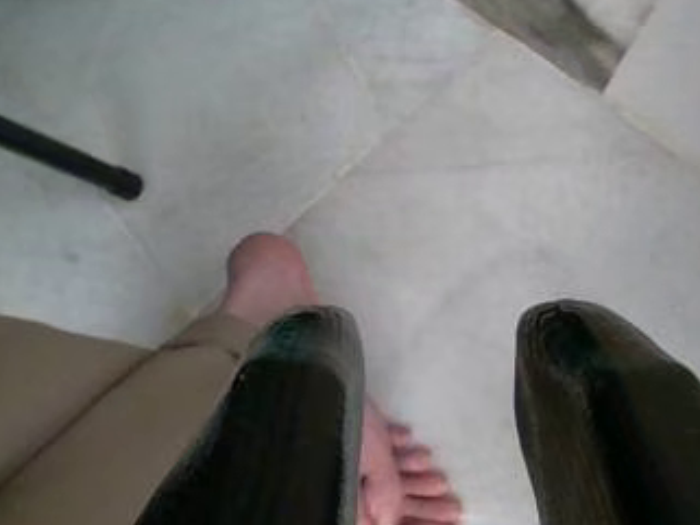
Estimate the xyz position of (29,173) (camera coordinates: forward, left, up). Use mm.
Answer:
(748, 265, 73)

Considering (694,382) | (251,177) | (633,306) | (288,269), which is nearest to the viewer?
(694,382)

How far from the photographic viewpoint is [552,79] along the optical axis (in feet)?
2.144

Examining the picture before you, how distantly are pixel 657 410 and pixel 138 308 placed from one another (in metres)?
0.661

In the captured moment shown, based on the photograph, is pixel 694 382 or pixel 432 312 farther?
pixel 432 312

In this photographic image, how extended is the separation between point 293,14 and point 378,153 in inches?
5.30

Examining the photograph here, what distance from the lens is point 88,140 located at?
0.734 meters

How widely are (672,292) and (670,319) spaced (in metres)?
0.019

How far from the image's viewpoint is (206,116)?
711 millimetres

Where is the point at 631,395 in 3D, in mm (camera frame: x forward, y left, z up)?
(70, -23, -11)

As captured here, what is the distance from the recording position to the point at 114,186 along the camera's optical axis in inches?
27.11

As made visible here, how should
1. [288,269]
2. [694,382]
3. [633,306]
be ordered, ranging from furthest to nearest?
[633,306], [288,269], [694,382]

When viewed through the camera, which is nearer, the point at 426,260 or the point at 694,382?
the point at 694,382

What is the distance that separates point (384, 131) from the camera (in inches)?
26.61

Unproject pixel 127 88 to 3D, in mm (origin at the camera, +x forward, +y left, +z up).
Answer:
(732, 180, 141)

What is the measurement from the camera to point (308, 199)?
2.238 ft

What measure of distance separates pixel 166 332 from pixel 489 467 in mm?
266

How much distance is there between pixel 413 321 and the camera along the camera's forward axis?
0.652 metres

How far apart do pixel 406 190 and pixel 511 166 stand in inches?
3.12

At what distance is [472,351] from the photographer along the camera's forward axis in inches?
25.16

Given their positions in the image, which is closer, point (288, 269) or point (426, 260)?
point (288, 269)

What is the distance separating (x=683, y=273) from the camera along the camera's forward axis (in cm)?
61.6

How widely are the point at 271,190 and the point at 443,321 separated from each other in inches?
6.59
